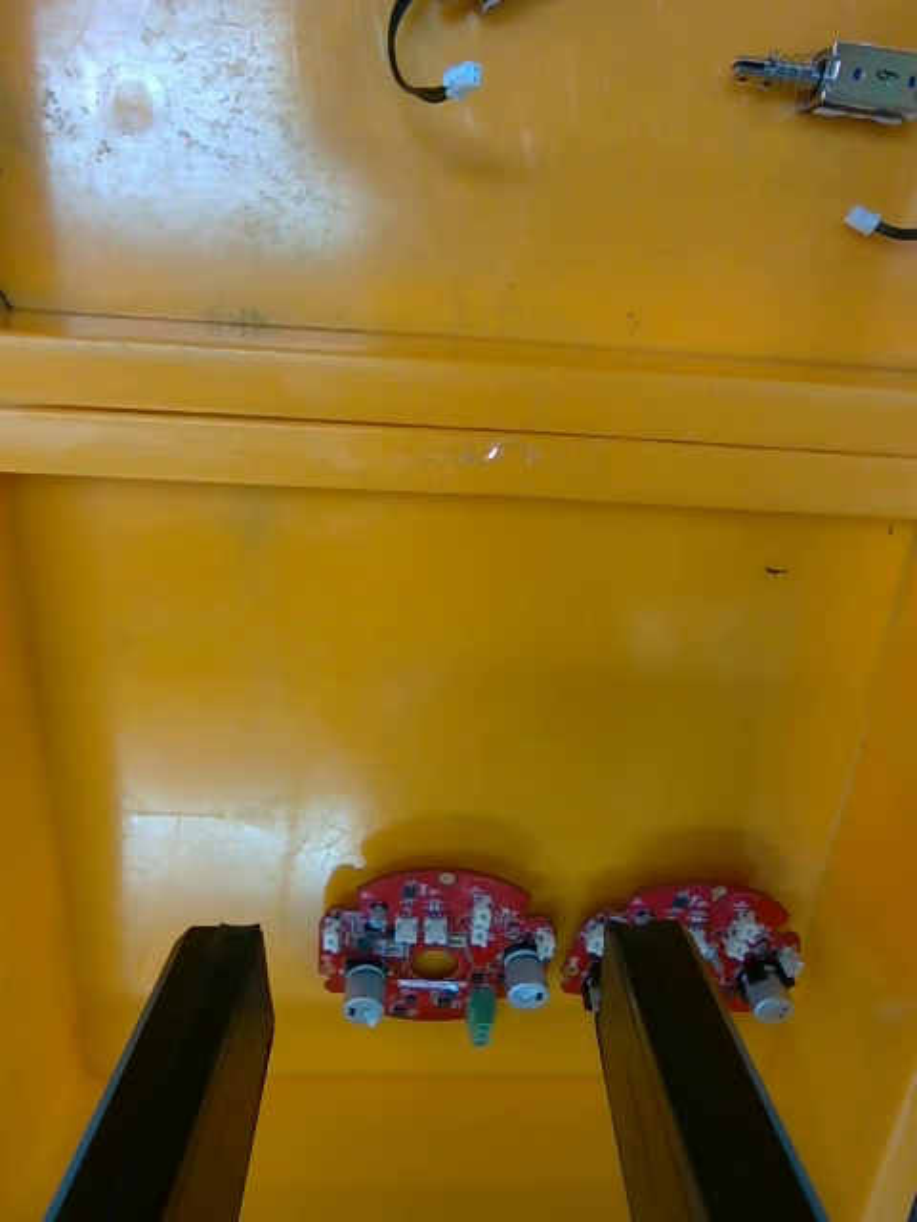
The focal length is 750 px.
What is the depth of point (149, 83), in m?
0.203
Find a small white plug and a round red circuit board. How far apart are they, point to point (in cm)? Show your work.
Small white plug: at (457, 83), depth ≈ 20.5 cm
Round red circuit board: at (469, 927), depth ≈ 28.5 cm
Offset across the image ≈ 26.9 cm
Depth offset = 28.5 - 20.5 = 8.0 cm
Straight-line distance = sqrt(offset across the image^2 + depth offset^2) = sqrt(26.9^2 + 8.0^2) = 28.1 cm
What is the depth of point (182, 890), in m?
0.289
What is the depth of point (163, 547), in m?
0.244
